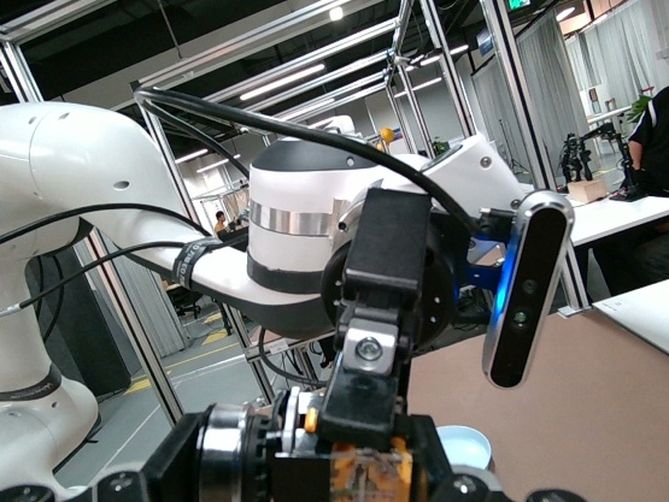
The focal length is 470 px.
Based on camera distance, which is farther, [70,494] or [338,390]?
[70,494]

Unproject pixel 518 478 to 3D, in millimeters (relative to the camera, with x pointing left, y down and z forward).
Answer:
(-290, 358, 711)

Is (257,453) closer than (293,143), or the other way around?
(257,453)

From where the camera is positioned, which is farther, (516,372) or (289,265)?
(289,265)

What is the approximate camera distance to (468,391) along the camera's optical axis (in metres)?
1.013

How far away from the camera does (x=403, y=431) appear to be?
14.0cm

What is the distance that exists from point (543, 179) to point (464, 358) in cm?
49.2

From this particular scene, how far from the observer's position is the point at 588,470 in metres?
0.676

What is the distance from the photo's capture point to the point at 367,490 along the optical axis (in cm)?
13.4

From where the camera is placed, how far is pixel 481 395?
977mm

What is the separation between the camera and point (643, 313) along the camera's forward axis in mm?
1059

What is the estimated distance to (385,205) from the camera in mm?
204

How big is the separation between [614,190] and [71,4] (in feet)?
8.077

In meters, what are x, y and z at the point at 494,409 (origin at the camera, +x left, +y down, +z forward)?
(-0.320, 0.318, 0.912)

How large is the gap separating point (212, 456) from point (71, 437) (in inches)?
25.21

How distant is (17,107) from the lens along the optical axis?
1.411 ft

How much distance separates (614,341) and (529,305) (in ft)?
3.158

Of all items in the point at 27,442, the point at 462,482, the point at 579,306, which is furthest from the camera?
the point at 579,306

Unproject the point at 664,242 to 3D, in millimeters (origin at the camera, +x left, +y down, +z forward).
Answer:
(-1445, -37, 2002)

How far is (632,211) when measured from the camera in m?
2.114

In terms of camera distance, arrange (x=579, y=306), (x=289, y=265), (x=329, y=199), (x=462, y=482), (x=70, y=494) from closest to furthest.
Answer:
(x=462, y=482) < (x=329, y=199) < (x=289, y=265) < (x=70, y=494) < (x=579, y=306)

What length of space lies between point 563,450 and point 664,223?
5.798 ft
